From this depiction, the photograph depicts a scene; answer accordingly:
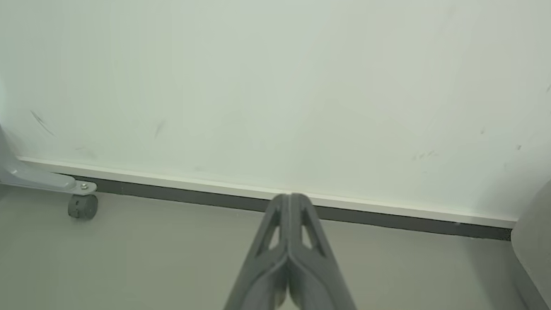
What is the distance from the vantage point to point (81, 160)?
2.596ft

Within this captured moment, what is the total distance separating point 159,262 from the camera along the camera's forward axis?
0.676m

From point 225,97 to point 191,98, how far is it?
0.068 m

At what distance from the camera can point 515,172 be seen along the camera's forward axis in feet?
2.394

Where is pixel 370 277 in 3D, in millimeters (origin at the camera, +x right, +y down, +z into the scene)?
(203, 257, 694)

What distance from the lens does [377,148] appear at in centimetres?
72.8

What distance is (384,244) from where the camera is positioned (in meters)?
0.774

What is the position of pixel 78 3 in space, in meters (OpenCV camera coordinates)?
(-0.346, -0.266, 0.632)

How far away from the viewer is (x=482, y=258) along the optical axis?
0.758 meters

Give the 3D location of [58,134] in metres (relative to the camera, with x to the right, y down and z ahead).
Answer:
(-0.474, -0.044, 0.762)

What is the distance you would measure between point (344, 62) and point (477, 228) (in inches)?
20.94

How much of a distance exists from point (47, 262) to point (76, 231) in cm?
8.8

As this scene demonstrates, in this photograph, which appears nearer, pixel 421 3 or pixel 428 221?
pixel 421 3

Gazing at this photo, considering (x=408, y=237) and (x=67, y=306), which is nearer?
(x=67, y=306)

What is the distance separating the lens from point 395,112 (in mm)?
688

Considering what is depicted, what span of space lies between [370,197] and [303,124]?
0.793 feet

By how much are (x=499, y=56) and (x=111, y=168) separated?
829 mm

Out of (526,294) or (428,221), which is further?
(428,221)

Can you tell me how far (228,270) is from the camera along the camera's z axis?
676 mm

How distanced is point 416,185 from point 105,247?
0.685 m

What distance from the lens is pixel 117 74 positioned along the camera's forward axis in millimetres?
691
